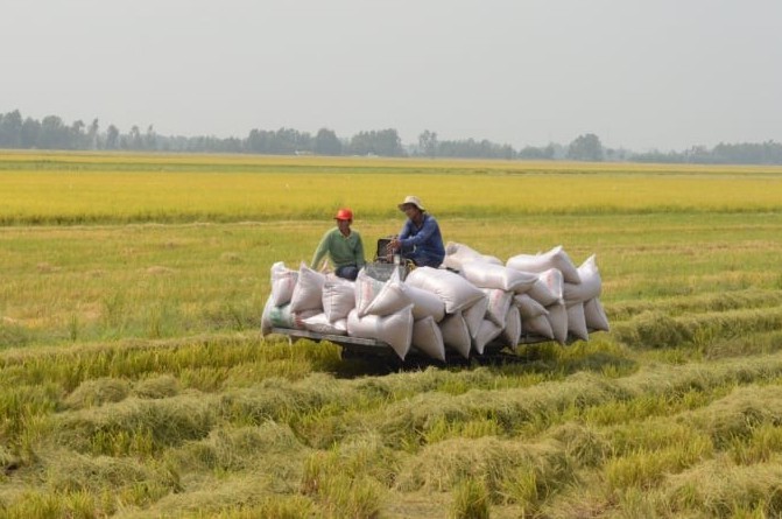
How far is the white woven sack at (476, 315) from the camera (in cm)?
1625.0
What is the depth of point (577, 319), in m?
17.953
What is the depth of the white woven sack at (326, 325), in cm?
1604.7
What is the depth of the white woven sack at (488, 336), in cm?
1631.2
